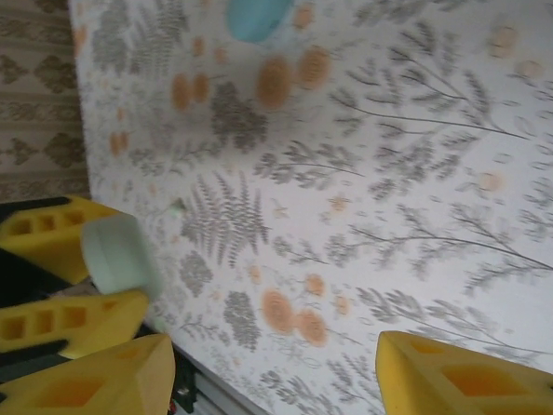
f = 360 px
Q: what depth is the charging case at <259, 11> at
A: The camera is 25.6 centimetres from the charging case at <259, 11>.
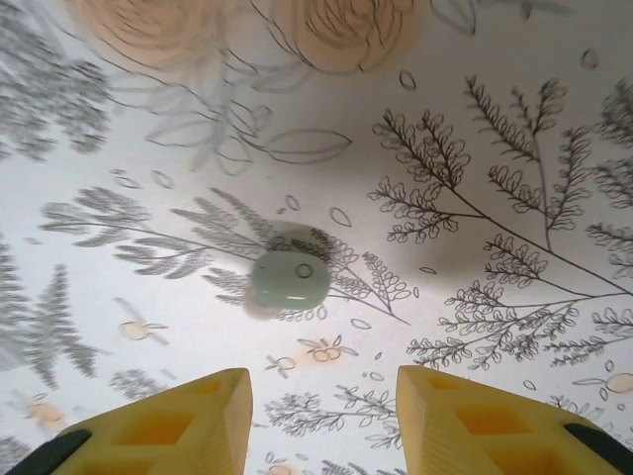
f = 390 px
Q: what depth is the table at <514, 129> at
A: The camera is 8.8 centimetres from the table at <514, 129>.
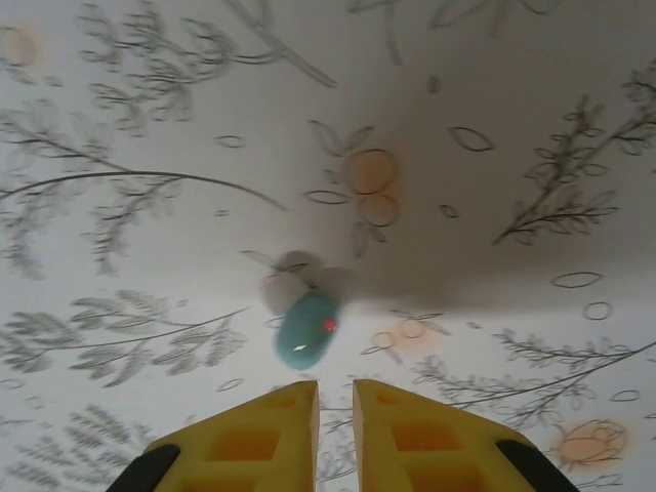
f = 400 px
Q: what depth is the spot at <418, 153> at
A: The camera is 9.4 centimetres from the spot at <418, 153>.
